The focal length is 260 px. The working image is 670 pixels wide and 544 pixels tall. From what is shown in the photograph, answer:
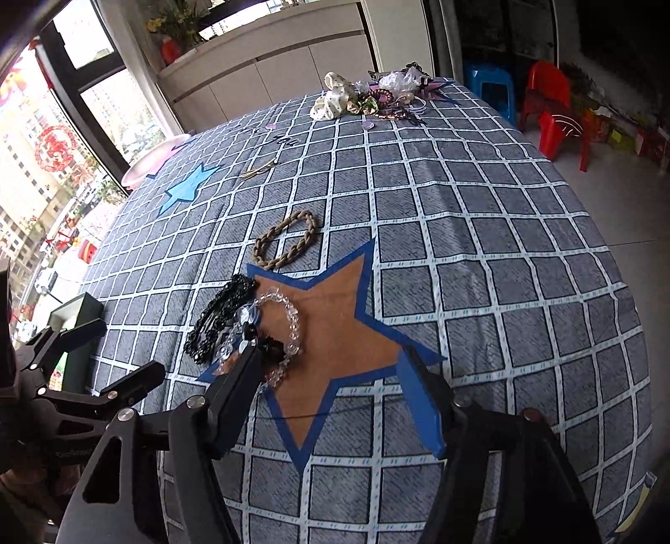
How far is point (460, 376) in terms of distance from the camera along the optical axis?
0.405 feet

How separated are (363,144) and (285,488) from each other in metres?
0.328

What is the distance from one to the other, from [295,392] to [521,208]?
0.765 feet

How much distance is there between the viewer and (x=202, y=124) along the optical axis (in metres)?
1.155

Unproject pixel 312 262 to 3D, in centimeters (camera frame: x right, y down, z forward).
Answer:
(-1.2, -1.8, 19.3)

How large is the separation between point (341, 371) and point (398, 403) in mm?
38

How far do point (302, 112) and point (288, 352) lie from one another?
0.420 meters

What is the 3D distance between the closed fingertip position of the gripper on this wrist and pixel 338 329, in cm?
3.3

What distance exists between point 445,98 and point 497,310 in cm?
39.5

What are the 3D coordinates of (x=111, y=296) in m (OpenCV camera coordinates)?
(-0.296, 0.015, 0.259)

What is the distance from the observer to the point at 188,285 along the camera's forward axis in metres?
0.218

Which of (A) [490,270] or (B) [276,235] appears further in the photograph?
(B) [276,235]

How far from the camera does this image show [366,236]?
19.4cm

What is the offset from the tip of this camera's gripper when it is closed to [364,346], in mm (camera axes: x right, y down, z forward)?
(21, -1, 21)

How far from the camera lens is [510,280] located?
143 mm

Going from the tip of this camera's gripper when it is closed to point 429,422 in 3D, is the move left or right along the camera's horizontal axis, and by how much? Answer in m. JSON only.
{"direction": "right", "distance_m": 0.033}

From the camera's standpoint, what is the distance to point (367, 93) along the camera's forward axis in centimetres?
31.8

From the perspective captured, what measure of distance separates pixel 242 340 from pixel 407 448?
127 mm

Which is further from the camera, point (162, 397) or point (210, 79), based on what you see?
point (210, 79)

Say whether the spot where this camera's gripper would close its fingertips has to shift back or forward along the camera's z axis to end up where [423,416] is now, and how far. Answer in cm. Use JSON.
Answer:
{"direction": "back", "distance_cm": 5.0}

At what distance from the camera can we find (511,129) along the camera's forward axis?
0.766 feet

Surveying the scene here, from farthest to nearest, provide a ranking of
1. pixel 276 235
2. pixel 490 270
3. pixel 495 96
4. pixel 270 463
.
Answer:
pixel 495 96, pixel 276 235, pixel 490 270, pixel 270 463

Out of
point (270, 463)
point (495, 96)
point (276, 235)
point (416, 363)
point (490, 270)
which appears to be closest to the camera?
point (416, 363)

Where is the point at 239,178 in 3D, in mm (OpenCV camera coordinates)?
(-114, -138, 299)

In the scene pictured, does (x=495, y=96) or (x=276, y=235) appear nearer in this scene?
(x=276, y=235)

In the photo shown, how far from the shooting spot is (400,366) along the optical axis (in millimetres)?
111

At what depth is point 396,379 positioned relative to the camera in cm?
13.4
